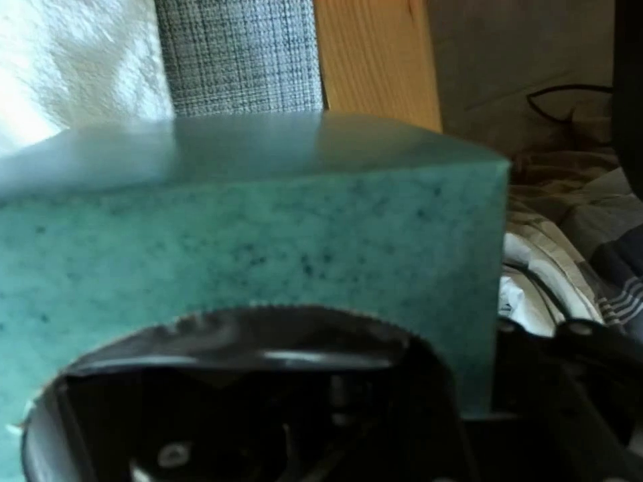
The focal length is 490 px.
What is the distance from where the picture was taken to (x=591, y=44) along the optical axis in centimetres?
116.6

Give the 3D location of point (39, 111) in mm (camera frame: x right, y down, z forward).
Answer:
(-133, -61, 234)

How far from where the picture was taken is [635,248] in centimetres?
68.1

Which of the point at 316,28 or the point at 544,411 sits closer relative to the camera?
the point at 544,411

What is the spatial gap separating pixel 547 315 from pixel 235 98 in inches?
17.48

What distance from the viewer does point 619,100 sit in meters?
0.386

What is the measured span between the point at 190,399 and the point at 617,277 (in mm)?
723

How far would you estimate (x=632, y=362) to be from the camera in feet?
0.389

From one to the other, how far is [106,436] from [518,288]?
1.812 feet

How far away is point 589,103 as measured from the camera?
1240 millimetres

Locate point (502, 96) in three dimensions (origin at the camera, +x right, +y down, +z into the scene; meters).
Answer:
(0.421, -0.339, 1.143)

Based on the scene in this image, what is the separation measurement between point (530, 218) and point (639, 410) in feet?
2.195

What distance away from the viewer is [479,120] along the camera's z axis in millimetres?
1148

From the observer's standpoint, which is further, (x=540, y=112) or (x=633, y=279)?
(x=540, y=112)

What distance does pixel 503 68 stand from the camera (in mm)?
1115

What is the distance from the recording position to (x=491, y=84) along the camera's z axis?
44.14 inches

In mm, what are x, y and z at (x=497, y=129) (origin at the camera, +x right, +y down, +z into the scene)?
(421, -267, 1174)

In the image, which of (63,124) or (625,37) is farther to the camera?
(625,37)

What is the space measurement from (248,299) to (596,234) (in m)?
0.764

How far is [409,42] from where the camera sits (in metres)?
0.324

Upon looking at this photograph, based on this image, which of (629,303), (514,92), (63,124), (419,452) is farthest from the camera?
(514,92)

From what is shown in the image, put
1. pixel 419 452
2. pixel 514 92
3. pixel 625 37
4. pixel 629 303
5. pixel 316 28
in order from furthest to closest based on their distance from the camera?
pixel 514 92 > pixel 629 303 > pixel 625 37 > pixel 316 28 > pixel 419 452

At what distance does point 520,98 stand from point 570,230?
0.525 metres
